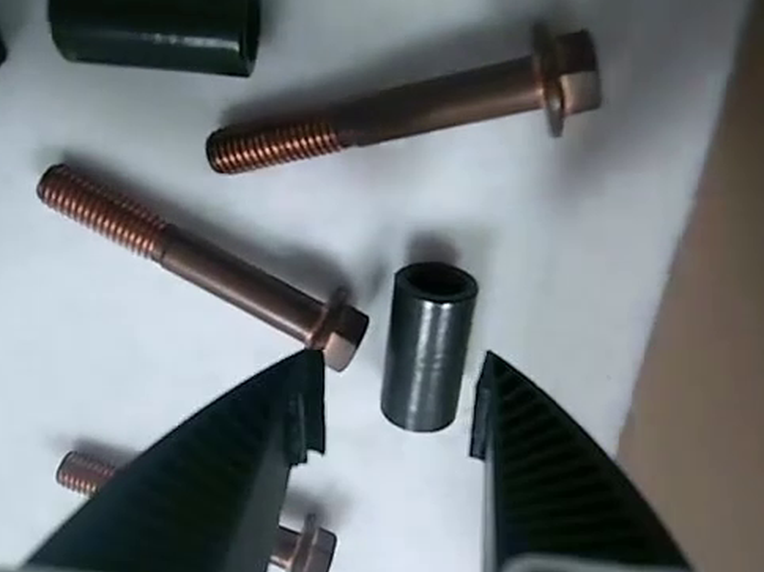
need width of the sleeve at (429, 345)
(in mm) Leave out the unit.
17
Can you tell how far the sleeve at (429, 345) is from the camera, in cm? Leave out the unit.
14.4
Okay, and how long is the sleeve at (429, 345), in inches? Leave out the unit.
1.5
